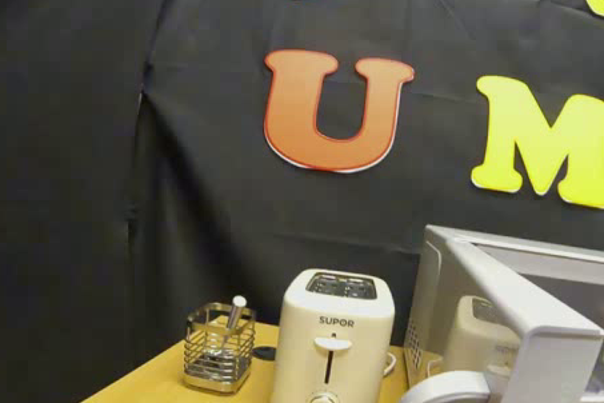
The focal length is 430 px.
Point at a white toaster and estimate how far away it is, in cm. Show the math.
Location: (335, 315)
Opposite edges: (279, 341), (387, 356)
Span in pixels = √((387 - 279)² + (356 - 341)²) = 109 px
Physical span ≈ 11.6 cm
Distance from the camera = focal length × physical span / span in pixels = 430 × 11.6 / 109 = 45.8 cm
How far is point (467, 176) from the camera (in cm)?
82.8
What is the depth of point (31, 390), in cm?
65.0
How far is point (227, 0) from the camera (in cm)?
78.9
